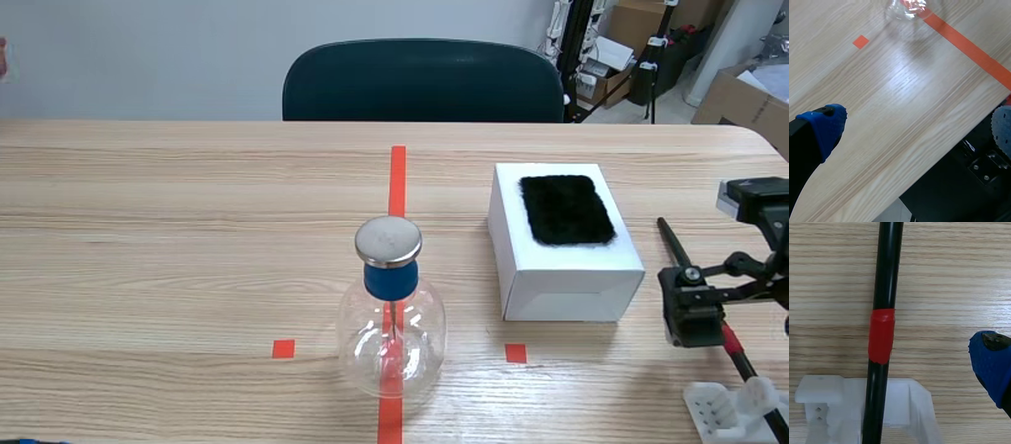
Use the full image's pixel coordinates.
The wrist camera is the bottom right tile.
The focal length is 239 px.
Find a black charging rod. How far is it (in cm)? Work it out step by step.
Position in the image: (888, 258)
Opposite edges: (870, 330), (893, 332)
Size in pixels = √((893 - 870)² + (332 - 330)²) = 23 px
True size ≈ 1.2 cm
Distance from the camera = focal length × true size / size in pixels = 239 × 1.2 / 23 = 12.5 cm
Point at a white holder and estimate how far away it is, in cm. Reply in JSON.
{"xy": [902, 419], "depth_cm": 15.9}
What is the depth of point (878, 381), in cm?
13.7
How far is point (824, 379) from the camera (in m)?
0.160
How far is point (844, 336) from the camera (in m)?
0.159
